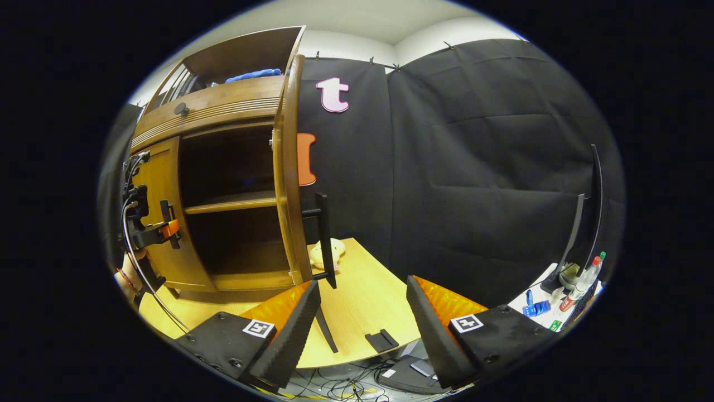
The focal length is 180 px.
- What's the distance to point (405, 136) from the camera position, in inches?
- about 41.0 in
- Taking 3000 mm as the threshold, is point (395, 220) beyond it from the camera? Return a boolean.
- false
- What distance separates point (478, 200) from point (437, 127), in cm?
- about 50.1 cm
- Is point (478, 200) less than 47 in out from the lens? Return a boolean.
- true
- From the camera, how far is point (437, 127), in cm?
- about 83.7 cm
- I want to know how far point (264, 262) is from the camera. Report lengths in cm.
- about 61.2 cm
